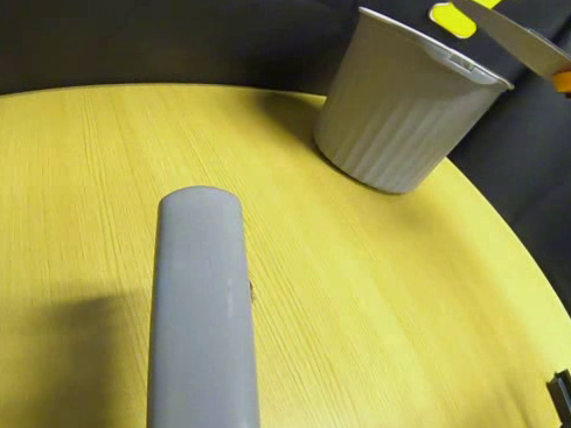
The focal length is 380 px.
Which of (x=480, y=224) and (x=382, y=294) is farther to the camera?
(x=480, y=224)

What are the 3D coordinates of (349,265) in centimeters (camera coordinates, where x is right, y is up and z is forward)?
(6.5, -5.6, 36.9)

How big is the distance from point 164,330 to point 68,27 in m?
0.430

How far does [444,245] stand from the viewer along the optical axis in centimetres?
46.8

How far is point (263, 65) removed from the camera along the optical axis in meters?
0.542

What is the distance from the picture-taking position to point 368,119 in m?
0.436

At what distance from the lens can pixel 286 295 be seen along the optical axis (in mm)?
312

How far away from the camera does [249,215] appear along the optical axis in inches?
14.43

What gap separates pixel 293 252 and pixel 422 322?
156mm

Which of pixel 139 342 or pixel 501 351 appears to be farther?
pixel 501 351

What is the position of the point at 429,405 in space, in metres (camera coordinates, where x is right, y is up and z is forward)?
(0.142, -0.184, 0.282)

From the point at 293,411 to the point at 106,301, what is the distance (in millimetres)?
170

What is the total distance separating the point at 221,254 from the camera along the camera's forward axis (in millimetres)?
134

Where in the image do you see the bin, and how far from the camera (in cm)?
[396, 119], 41.8 cm

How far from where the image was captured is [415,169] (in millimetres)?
452

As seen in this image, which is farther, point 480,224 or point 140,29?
point 480,224

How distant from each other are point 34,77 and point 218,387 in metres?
0.504

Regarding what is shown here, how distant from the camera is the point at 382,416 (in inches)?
10.16
